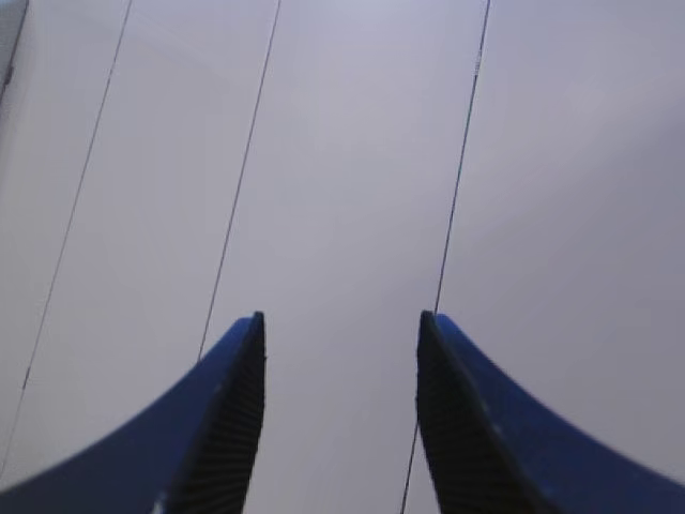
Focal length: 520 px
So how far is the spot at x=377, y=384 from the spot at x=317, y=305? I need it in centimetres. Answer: 15.4 cm.
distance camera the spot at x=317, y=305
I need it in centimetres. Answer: 83.3 cm.
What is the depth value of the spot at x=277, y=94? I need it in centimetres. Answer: 92.8 cm.
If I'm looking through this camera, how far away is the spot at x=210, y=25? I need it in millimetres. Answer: 1029 mm.
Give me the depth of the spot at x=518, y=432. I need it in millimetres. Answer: 74 mm.
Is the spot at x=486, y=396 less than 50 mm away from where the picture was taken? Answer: No.
